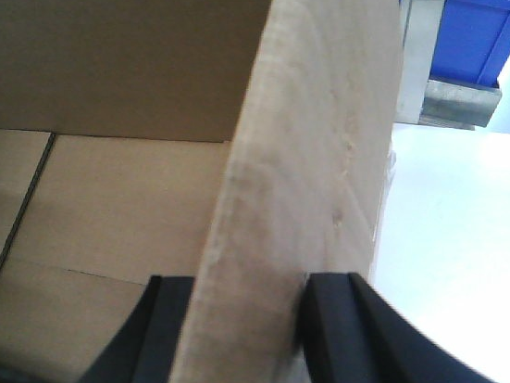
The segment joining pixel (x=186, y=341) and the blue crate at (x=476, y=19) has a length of 82.9 cm.
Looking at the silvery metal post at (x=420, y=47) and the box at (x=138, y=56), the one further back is the silvery metal post.
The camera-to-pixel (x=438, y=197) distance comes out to 66.0 cm.
